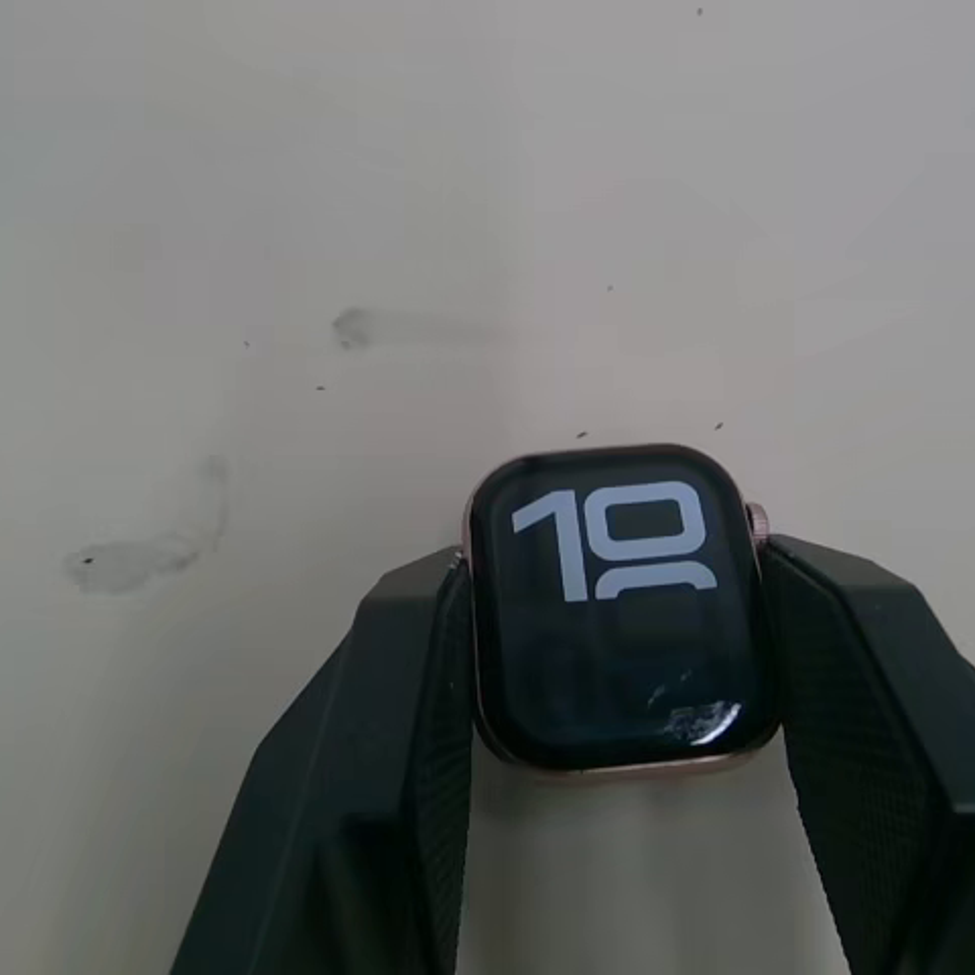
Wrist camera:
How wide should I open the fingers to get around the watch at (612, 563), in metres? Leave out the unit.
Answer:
0.033
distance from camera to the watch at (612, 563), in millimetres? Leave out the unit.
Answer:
93
